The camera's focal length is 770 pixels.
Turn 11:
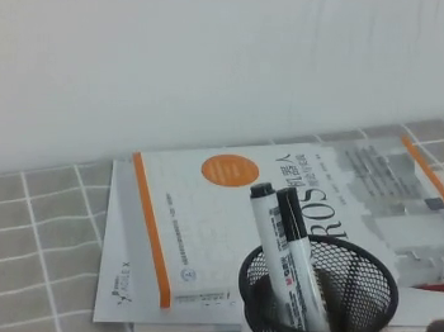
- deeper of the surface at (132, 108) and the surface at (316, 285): the surface at (132, 108)
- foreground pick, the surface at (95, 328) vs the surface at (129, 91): the surface at (95, 328)
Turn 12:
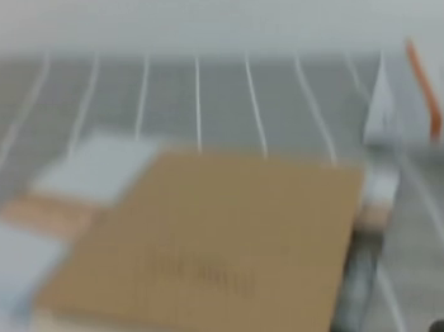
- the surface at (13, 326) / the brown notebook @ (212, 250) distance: 11.3 cm
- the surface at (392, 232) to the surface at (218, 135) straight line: 18.6 cm
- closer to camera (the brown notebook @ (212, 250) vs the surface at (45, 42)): the brown notebook @ (212, 250)
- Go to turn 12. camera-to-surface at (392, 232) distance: 46.5 cm
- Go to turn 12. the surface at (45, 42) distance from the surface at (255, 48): 21.3 cm
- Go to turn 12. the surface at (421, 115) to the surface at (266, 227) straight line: 23.0 cm
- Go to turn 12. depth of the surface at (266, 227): 44.2 cm
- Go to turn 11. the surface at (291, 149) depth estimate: 72.3 cm
